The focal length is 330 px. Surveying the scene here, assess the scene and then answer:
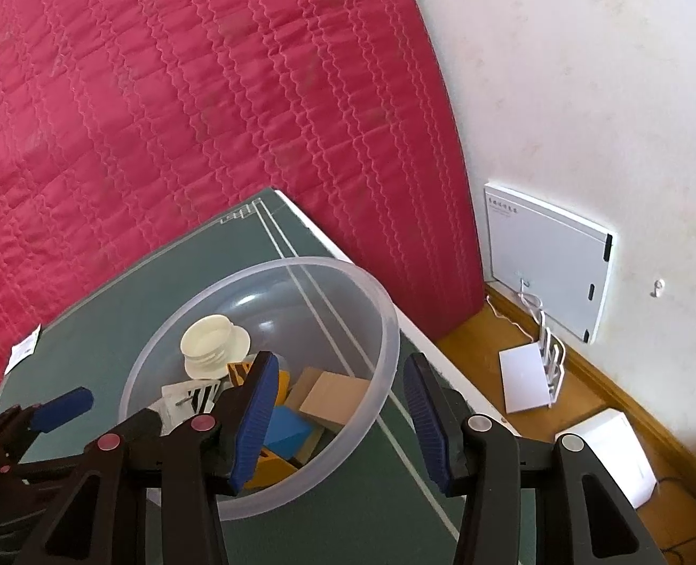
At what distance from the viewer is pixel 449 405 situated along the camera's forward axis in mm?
85

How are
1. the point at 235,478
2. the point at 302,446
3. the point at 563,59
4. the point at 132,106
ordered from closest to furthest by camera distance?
the point at 235,478 → the point at 302,446 → the point at 563,59 → the point at 132,106

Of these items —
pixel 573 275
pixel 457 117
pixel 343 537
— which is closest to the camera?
pixel 343 537

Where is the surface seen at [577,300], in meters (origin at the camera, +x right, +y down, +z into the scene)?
(0.562, 0.048, 0.663)

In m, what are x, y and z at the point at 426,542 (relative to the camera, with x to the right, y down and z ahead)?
(0.038, 0.123, 0.117)

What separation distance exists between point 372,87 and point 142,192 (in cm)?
53.9

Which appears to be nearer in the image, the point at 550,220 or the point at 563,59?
the point at 563,59

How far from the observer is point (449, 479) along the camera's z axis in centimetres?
6.4

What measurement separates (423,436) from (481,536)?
0.04m

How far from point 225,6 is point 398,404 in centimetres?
72.4

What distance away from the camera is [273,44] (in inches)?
20.57

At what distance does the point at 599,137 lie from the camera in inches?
16.70

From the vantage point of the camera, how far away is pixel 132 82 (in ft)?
1.47

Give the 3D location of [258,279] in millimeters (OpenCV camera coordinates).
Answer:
(-83, -2, 300)

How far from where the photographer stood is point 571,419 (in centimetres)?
68.6

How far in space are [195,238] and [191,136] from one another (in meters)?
0.21

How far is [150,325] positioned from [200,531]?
38.3 cm

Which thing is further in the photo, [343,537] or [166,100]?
[166,100]

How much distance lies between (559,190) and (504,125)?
7.69 inches

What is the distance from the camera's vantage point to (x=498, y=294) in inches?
40.09

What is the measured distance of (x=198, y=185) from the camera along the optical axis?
596 millimetres

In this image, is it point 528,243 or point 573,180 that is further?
point 528,243

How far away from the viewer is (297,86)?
1.910 ft
